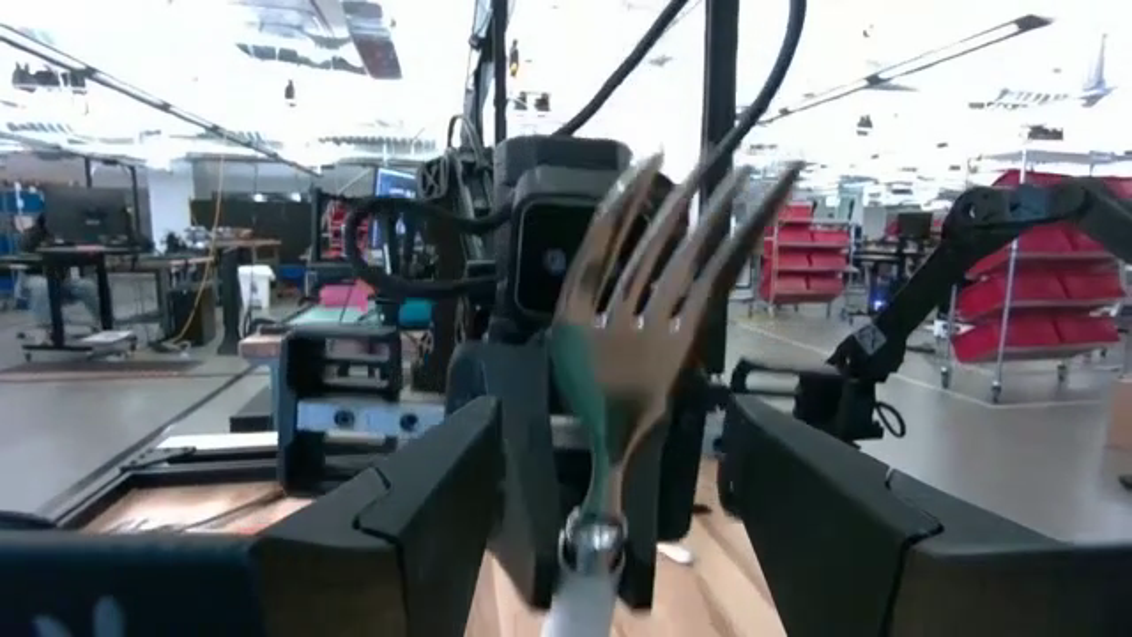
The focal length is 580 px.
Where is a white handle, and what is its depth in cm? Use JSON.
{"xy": [588, 604], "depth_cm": 11.0}
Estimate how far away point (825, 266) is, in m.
5.38
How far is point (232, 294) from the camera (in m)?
5.00
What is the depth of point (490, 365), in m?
0.17
